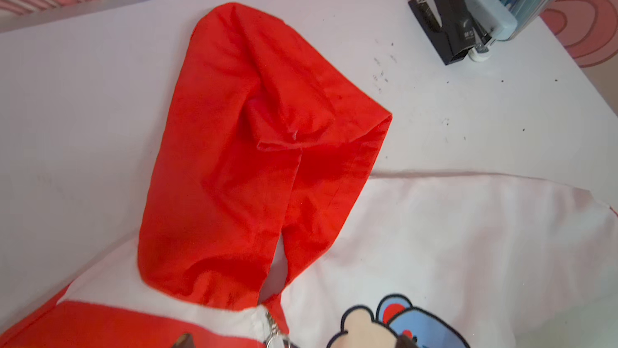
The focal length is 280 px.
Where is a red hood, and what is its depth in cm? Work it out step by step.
Position in the image: (276, 132)
Endpoints: (205, 305), (305, 41)
Size in the image = √((305 − 205)² + (305 − 41)²) = 282 px
Actual size ≈ 26.4 cm
Depth = focal length × actual size ÷ size in the image = 280 × 26.4 ÷ 282 = 26.2 cm
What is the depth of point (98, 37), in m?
0.292
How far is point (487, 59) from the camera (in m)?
0.373
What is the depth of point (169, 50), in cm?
30.2
